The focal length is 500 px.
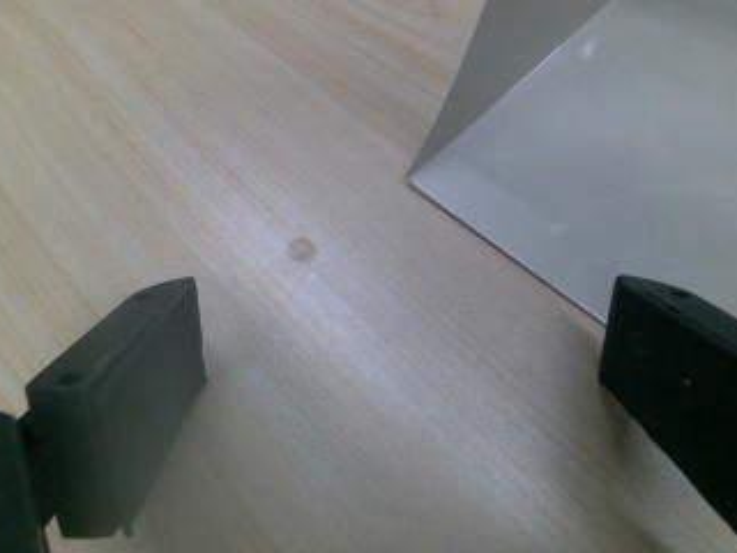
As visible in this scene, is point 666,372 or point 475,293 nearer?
point 666,372

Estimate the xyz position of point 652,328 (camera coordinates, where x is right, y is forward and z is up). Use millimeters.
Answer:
(44, 78, -8)

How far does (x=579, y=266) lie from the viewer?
0.114 meters

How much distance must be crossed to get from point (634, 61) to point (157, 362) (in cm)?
15.2

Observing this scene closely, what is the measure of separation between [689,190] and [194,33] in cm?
14.7

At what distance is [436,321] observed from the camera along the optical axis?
10.8cm

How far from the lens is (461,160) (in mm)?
128

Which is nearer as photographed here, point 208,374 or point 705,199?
point 208,374

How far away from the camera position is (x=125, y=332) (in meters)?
0.069

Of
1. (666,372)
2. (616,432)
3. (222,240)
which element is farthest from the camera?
(222,240)

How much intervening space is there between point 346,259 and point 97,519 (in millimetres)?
70

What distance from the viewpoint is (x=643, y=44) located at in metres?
0.151

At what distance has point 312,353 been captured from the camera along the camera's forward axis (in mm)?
104

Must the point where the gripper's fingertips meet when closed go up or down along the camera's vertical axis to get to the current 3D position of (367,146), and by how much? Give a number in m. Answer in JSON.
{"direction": "up", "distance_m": 0.041}

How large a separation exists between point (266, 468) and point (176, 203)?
68 millimetres

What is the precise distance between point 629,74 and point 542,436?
10.9 cm

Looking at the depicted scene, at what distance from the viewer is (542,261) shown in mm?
115

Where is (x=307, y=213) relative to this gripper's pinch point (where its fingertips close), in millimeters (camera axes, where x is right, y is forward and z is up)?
(-21, 9, 22)

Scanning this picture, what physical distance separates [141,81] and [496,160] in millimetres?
104

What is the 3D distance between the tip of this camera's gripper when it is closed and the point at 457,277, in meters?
0.015

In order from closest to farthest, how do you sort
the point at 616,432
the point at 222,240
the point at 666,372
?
the point at 666,372 < the point at 616,432 < the point at 222,240

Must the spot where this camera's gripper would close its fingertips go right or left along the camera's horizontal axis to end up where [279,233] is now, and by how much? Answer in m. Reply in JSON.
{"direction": "left", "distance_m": 0.027}

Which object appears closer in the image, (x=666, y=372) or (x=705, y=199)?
(x=666, y=372)

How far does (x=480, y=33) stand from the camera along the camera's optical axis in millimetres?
111

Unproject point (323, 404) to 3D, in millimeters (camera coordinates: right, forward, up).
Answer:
(-9, 99, -25)

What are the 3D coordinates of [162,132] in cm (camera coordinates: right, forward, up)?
(-5.6, 13.4, 3.9)

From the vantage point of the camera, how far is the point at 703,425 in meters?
0.069
